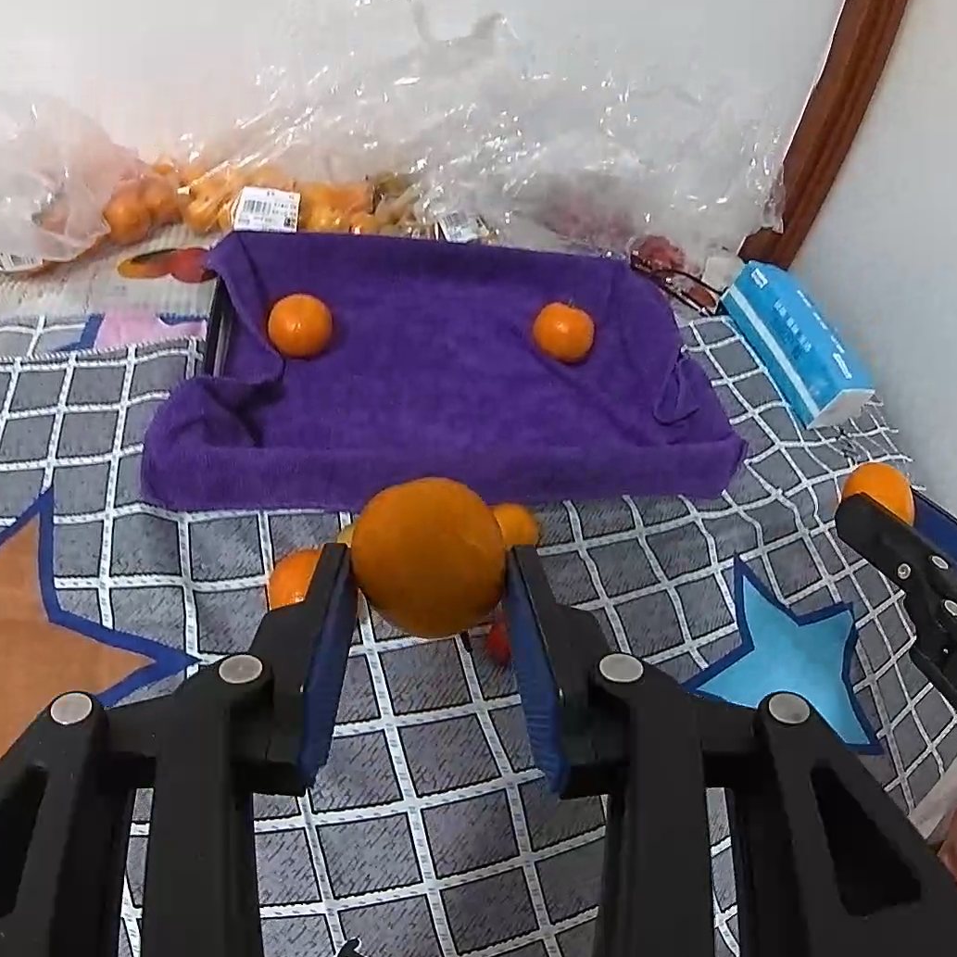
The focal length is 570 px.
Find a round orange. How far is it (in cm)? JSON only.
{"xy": [429, 544], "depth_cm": 10.5}
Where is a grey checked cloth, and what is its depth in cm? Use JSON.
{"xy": [429, 845], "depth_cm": 18.1}
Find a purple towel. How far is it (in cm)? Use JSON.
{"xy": [429, 381], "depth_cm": 36.1}
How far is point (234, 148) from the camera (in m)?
0.40
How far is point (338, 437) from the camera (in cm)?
31.6
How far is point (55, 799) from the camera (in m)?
0.04
